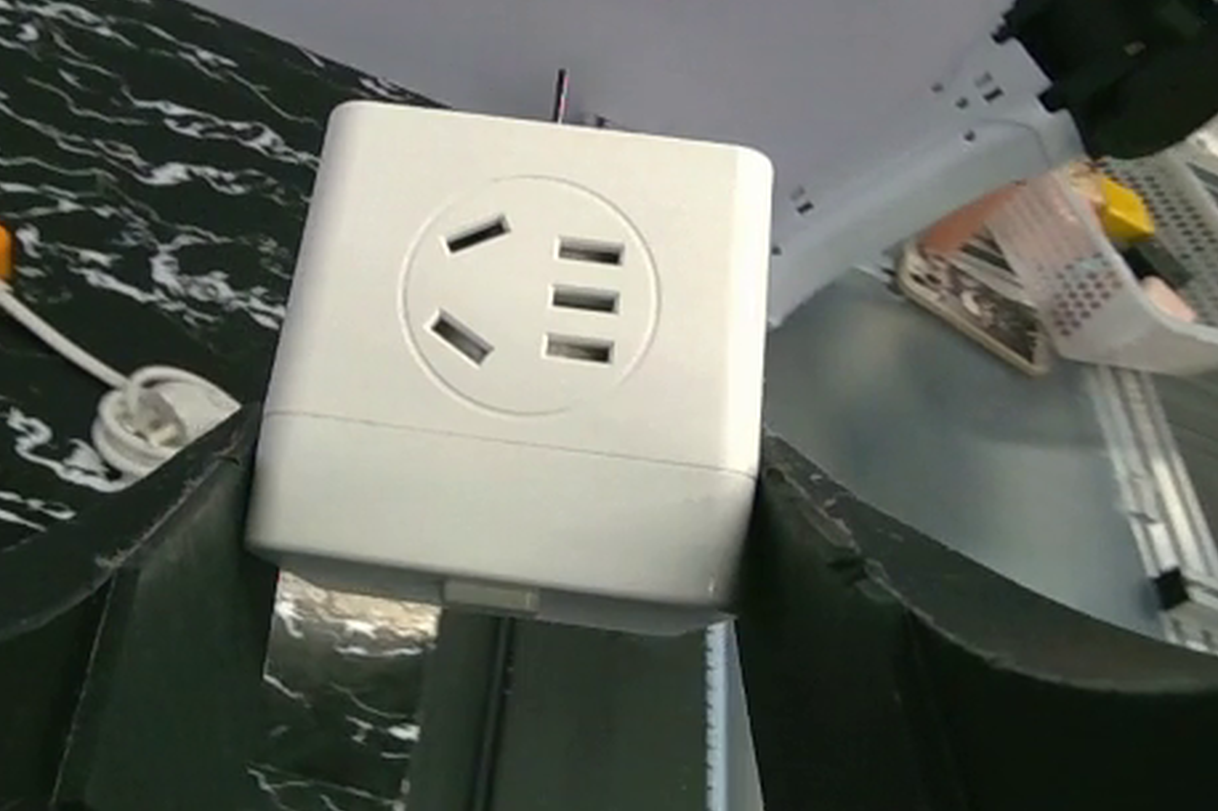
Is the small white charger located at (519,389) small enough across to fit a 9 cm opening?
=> Yes.
